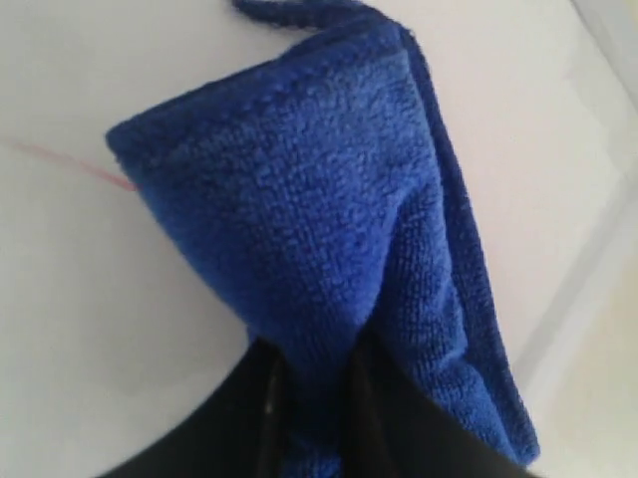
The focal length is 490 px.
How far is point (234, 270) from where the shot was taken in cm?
9.2

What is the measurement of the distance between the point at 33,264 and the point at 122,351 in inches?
1.14

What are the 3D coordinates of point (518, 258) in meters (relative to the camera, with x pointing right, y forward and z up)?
(0.066, 0.162, -0.013)

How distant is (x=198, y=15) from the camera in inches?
4.46

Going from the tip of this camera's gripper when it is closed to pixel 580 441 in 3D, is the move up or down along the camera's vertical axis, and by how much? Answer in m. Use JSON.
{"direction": "down", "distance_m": 0.052}

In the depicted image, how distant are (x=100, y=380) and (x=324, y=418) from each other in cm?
5.8

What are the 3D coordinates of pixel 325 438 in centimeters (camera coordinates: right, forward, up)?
(0.2, 10.1, -4.5)

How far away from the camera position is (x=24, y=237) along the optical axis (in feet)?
0.36

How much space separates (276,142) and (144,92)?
0.143 ft

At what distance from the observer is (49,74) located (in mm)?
105

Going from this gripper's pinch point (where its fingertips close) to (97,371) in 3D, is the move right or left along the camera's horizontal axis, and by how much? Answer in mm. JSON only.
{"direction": "left", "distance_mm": 52}

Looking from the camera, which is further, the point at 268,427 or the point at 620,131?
the point at 620,131

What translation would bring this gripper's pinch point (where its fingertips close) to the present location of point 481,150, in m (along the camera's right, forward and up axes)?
(0.050, 0.029, 0.053)

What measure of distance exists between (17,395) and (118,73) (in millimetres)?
77

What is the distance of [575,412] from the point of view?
0.605 feet

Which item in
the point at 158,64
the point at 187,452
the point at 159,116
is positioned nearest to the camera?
the point at 187,452

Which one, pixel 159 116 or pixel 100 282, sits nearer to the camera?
pixel 159 116

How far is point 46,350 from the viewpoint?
0.375ft

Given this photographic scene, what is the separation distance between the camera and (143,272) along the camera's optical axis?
119 mm

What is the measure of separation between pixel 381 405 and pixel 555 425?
0.14 m

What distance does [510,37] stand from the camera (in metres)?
0.15

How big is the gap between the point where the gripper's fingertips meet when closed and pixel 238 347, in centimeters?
2.4

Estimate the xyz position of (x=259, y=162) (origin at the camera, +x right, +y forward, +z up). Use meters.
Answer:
(-0.010, 0.087, 0.010)

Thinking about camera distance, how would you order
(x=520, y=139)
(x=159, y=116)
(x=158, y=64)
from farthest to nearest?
(x=520, y=139)
(x=158, y=64)
(x=159, y=116)

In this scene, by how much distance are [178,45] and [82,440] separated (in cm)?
9.7

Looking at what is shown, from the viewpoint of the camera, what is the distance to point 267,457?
65mm
